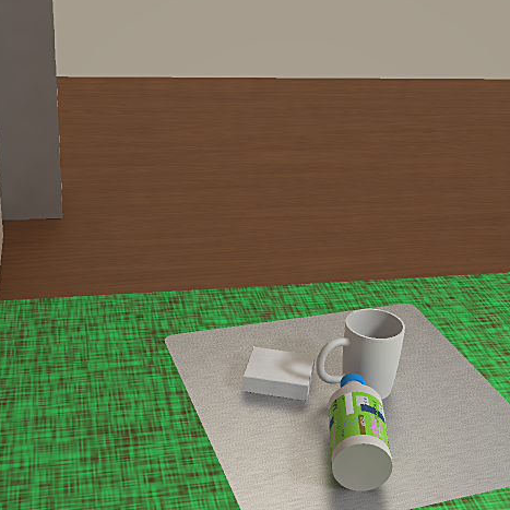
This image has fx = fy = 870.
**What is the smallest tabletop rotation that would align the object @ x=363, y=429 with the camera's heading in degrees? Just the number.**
0

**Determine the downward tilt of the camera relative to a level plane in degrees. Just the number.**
27

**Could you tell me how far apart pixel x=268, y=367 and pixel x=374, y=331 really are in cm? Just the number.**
14.4

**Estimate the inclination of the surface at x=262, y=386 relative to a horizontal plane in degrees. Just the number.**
90

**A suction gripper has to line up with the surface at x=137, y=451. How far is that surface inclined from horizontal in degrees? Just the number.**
0

